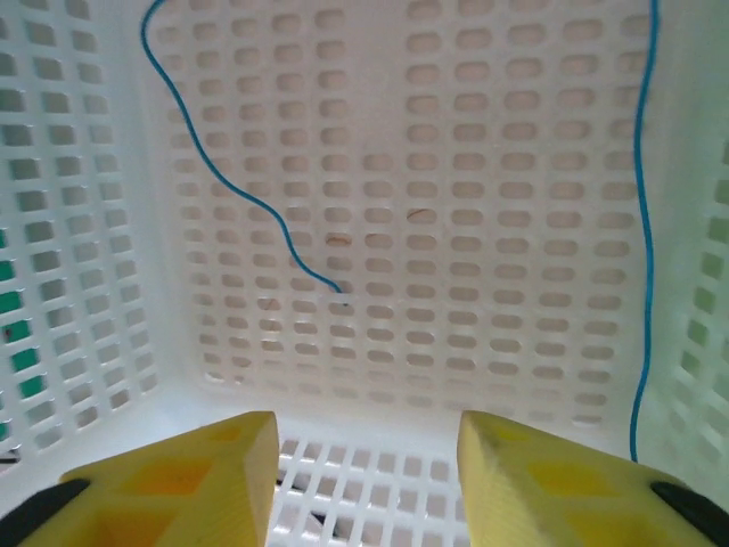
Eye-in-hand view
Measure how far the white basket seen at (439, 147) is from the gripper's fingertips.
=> ~99 mm
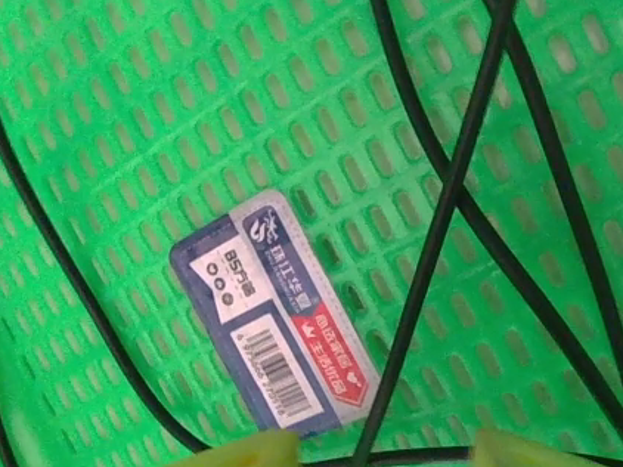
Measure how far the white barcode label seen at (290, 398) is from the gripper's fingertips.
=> ~46 mm
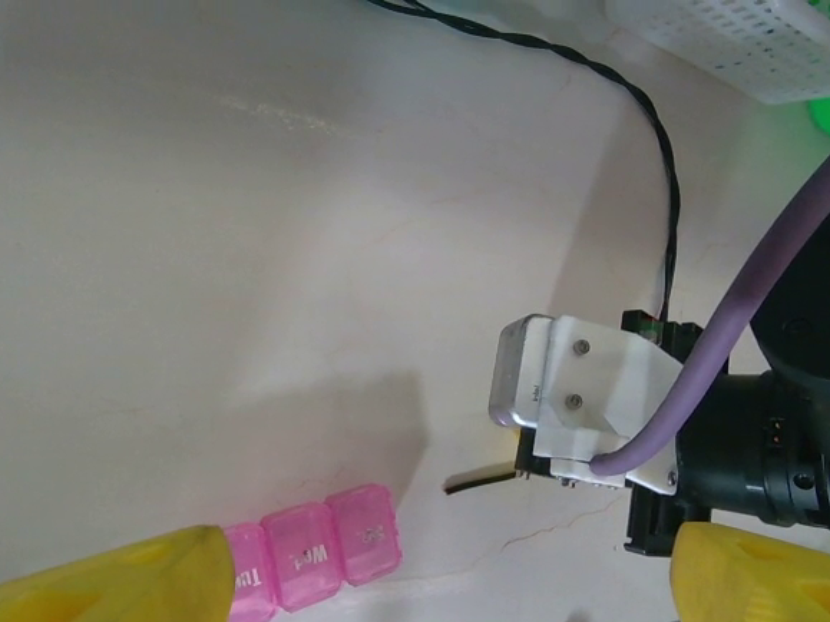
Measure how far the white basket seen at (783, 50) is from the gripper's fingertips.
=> ~396 mm
